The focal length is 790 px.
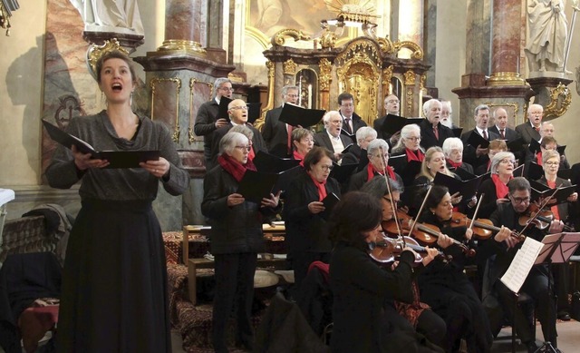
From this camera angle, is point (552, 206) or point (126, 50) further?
point (126, 50)

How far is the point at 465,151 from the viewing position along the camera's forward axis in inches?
336

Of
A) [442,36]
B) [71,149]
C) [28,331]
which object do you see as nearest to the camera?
[71,149]

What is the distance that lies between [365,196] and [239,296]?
2101 millimetres

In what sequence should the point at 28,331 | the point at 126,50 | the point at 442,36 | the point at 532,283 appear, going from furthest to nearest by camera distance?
the point at 442,36 → the point at 126,50 → the point at 532,283 → the point at 28,331

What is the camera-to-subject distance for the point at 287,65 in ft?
35.9

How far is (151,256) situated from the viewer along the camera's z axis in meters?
3.36

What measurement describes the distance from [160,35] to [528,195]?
5598 millimetres

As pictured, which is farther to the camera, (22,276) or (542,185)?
(542,185)

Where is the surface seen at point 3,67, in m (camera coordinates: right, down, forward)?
(-3.16, -1.20, 8.69)

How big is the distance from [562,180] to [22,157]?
577cm

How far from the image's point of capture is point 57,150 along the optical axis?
11.1 feet

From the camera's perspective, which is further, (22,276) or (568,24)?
(568,24)

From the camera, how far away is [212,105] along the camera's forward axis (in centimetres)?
788

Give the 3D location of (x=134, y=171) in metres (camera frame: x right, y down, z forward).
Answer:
(-0.66, -0.02, 3.35)

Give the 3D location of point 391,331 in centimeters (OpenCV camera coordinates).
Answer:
(57, 87, 443)

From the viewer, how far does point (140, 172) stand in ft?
11.0

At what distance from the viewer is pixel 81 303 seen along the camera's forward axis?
3271 mm

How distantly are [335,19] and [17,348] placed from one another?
25.7 ft

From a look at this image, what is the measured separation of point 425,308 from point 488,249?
1163 mm

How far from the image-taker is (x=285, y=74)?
36.0 ft

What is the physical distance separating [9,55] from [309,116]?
12.1 ft

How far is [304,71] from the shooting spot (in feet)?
36.6
